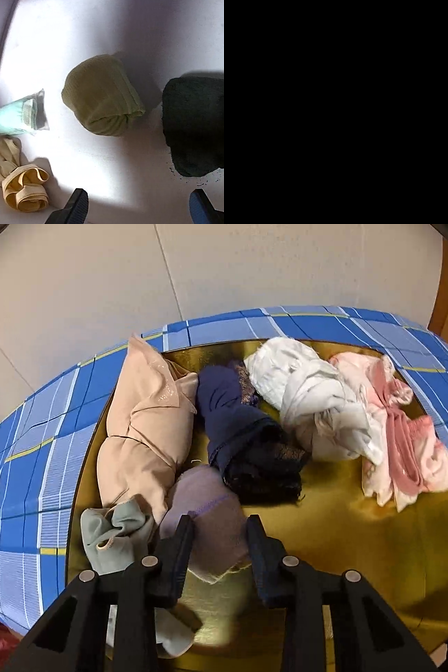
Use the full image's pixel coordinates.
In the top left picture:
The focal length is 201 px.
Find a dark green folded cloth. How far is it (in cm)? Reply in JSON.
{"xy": [201, 123], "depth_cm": 14.3}
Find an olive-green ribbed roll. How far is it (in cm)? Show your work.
Position in the image: (101, 100)
Endpoints: (76, 118), (127, 77)
Apparent size = √((127 − 76)² + (118 − 77)²) = 65 px
Actual size ≈ 5.3 cm
Distance = focal length × actual size / apparent size = 201 × 5.3 / 65 = 16.4 cm
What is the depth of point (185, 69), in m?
0.171
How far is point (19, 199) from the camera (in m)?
0.193
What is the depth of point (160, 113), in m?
0.181
